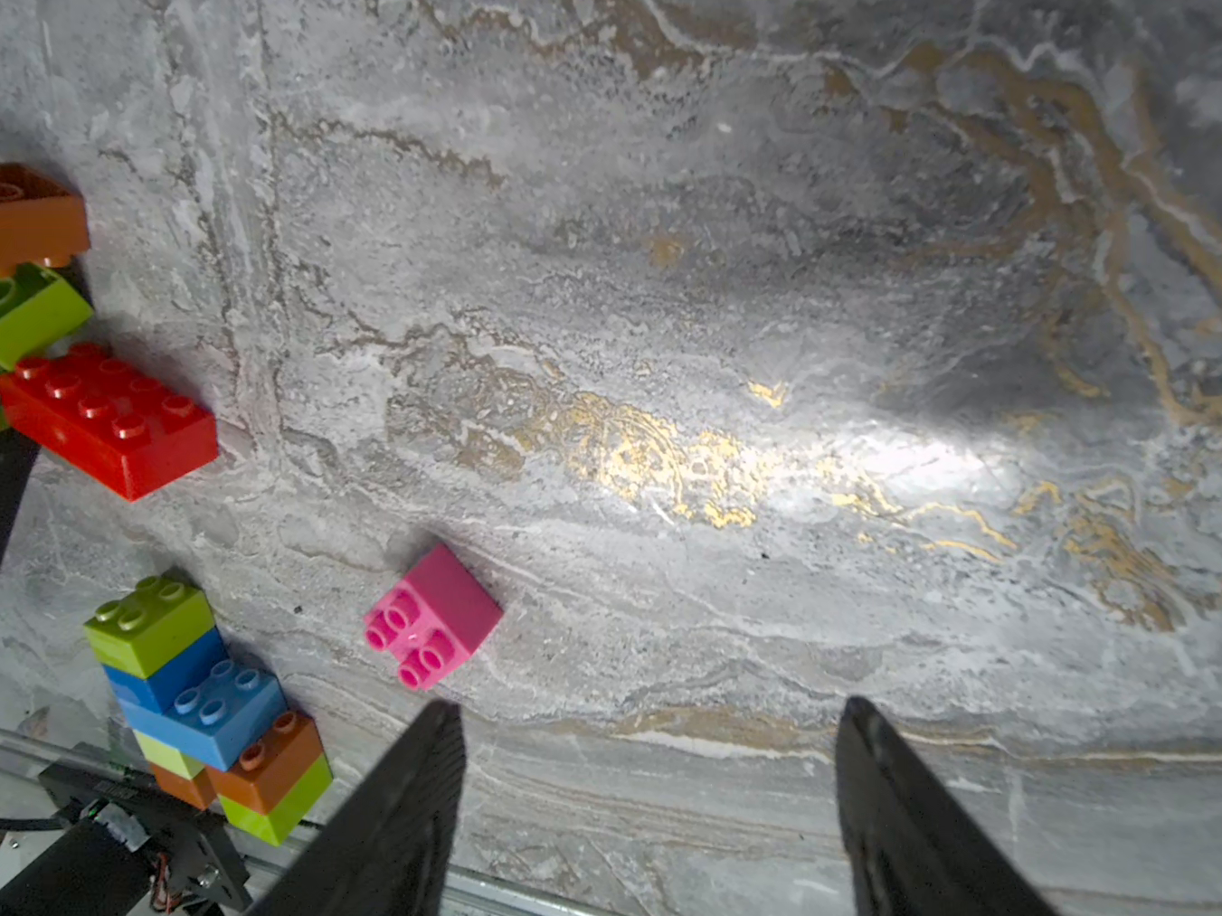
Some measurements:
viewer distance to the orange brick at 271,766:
261 mm
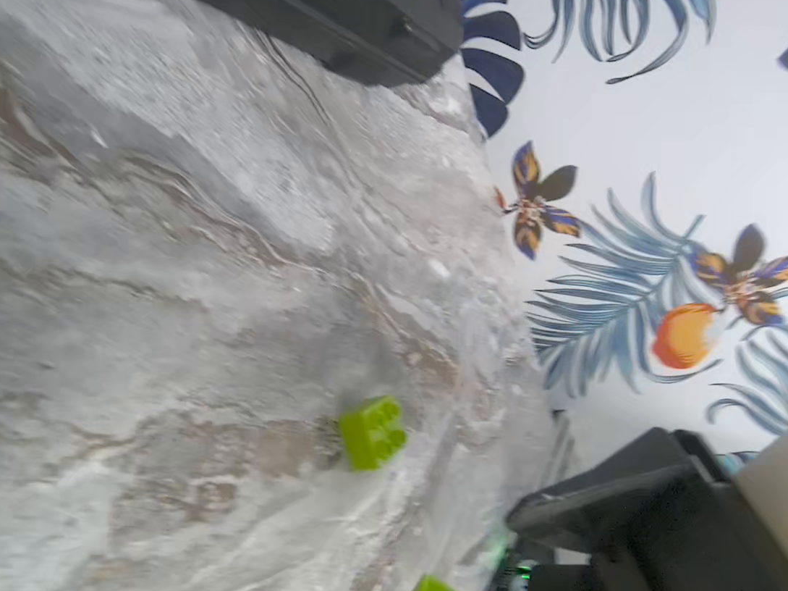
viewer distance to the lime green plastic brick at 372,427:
272 mm
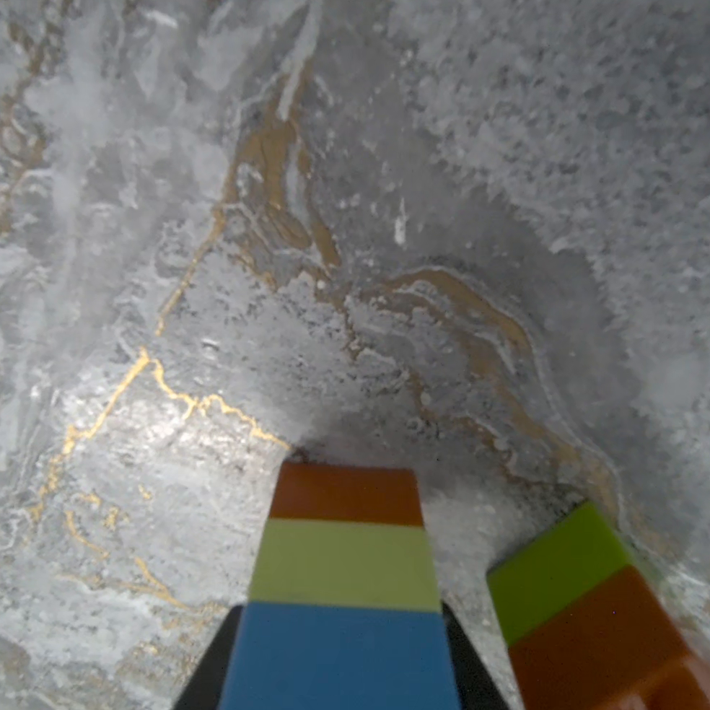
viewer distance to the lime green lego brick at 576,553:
96 mm
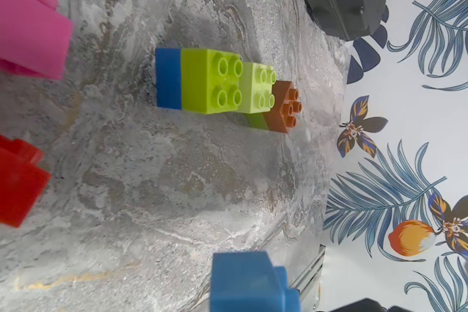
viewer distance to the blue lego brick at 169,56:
165 mm
